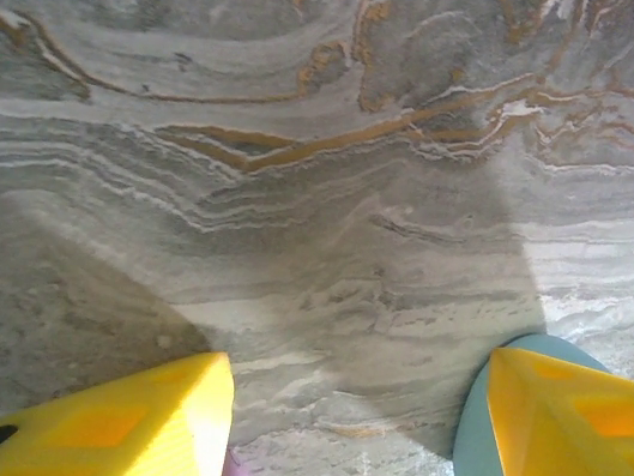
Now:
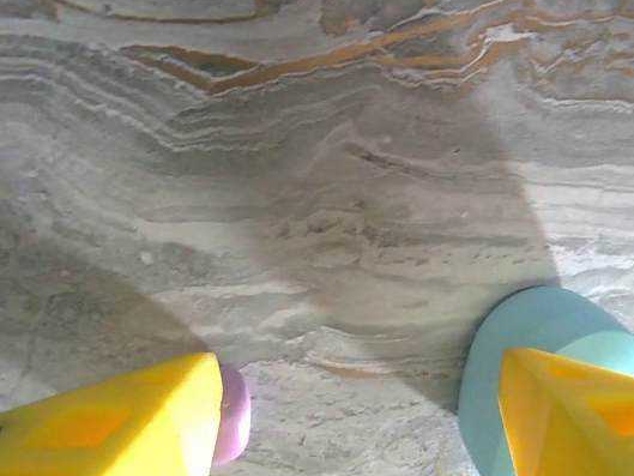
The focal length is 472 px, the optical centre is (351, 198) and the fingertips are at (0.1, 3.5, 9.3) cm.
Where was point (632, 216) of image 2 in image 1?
[607, 264]
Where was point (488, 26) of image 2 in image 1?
[505, 102]
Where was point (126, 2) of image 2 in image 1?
[166, 83]
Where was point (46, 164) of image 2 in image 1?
[62, 253]
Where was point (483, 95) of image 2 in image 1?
[496, 164]
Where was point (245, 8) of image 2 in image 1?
[286, 88]
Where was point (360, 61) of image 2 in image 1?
[391, 137]
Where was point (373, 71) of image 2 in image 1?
[402, 145]
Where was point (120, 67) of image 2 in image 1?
[153, 149]
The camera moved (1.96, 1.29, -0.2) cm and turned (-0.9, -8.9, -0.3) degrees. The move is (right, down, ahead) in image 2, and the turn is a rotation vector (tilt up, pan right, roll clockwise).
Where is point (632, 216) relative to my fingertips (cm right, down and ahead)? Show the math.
Match in image 1: (607, 264)
Lens distortion: small
Corrected for the turn = (607, 264) rotated by (0.9, 8.9, 0.3) degrees = (710, 265)
Parallax in x = 710 - 632 = 78 px
Pixels from centre = 710 - 351 = 359 px
Depth = (focal length * move right - pixels from centre * move ahead) / parallax = (472 * 1.96 - 359 * (-0.2)) / 78 = (925.12 - (-71.8)) / 78 = 996.92 / 78 = 12.8 cm
Right of the camera = (x - centre x) * depth / focal length = (632 - 351) * 12.8 / 472 = 7.6 cm
Down from the camera = (y - centre y) * depth / focal length = (216 - 198) * 12.8 / 472 = 0.5 cm
Offset = (right, down, depth) - fingertips = (7.6, 0.5, 12.8) - (0.1, 3.5, 9.3) = (7.5, -3.0, 3.5) cm
Between the fingers? no
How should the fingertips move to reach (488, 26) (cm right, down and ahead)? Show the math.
Match in image 1: (505, 102)
Lens distortion: small
Corrected for the turn = (505, 102) rotated by (0.9, 8.9, 0.3) degrees = (592, 89)
Parallax in x = 592 - 488 = 104 px
Pixels from centre = 592 - 351 = 241 px
Depth = (focal length * move right - pixels from centre * move ahead) / parallax = (472 * 1.96 - 241 * (-0.2)) / 104 = (925.12 - (-48.2)) / 104 = 973.32 / 104 = 9.4 cm
Right of the camera = (x - centre x) * depth / focal length = (488 - 351) * 9.4 / 472 = 2.7 cm
Down from the camera = (y - centre y) * depth / focal length = (26 - 198) * 9.4 / 472 = -3.4 cm
Offset = (right, down, depth) - fingertips = (2.7, -3.4, 9.4) - (0.1, 3.5, 9.3) = (2.6, -6.9, 0.1) cm
Between the fingers? no
